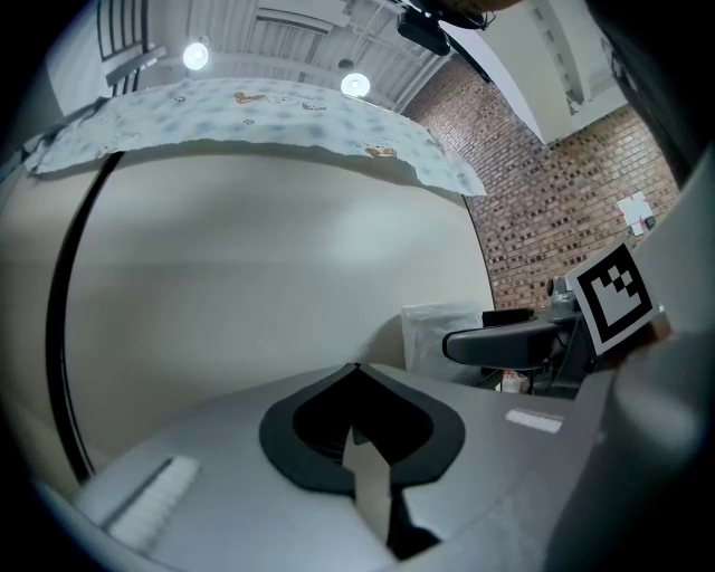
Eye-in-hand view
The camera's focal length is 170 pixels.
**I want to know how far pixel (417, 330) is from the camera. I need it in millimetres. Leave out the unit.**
168

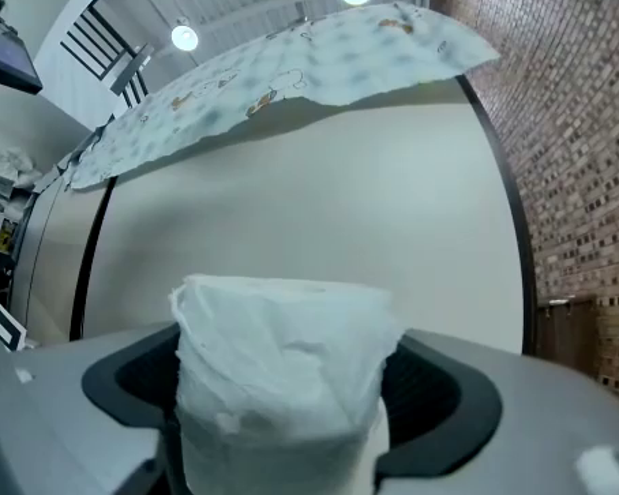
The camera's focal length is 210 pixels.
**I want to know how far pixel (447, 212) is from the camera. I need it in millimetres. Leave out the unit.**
200

